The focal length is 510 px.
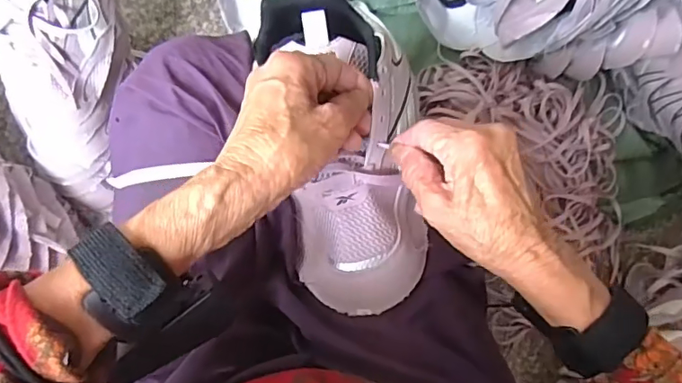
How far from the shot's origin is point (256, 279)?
36.6cm

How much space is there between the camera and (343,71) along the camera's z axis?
315 mm

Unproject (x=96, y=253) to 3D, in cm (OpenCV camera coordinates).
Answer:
(-10.3, 2.6, 21.5)

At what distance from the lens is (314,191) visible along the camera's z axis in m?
0.353

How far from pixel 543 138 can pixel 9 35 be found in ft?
2.228

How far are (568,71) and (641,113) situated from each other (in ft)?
0.468

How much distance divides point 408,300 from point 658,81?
623mm

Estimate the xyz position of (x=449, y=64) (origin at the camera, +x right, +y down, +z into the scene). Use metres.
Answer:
(0.170, -0.198, 0.788)

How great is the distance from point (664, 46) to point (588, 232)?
27.5cm

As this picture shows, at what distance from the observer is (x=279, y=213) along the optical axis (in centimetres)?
36.5

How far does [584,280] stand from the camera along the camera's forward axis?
10.93 inches

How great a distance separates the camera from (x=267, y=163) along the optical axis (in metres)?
0.248

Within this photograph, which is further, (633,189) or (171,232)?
(633,189)

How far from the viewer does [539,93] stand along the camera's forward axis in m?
0.745

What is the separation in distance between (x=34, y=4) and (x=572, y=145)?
698 millimetres

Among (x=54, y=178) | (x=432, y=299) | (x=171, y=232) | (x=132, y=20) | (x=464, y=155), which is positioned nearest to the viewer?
(x=171, y=232)

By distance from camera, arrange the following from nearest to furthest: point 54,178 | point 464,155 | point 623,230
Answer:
point 464,155
point 54,178
point 623,230

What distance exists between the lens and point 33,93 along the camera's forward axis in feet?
1.898

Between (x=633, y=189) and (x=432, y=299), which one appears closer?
(x=432, y=299)

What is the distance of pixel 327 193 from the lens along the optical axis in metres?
0.349

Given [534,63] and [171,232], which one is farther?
[534,63]

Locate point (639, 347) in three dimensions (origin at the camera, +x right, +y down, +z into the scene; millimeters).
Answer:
(155, 81, 265)
